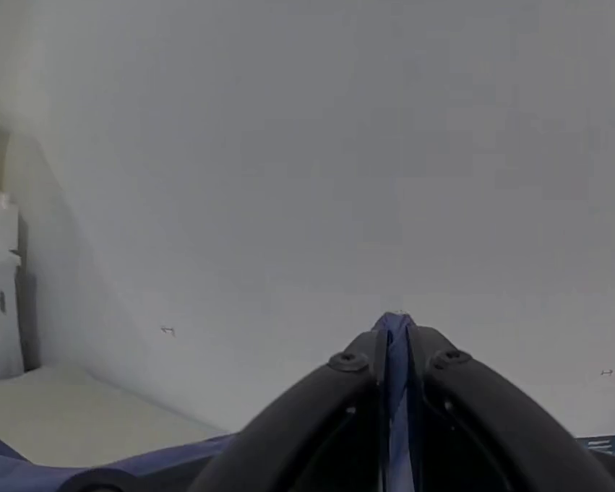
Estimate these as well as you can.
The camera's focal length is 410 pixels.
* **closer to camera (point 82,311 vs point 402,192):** point 402,192
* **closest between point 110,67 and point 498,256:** point 498,256
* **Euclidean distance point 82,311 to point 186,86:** 84 cm
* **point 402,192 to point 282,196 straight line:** 31 cm
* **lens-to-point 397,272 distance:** 102 cm
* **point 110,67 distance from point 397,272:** 110 cm
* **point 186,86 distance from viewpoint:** 112 cm
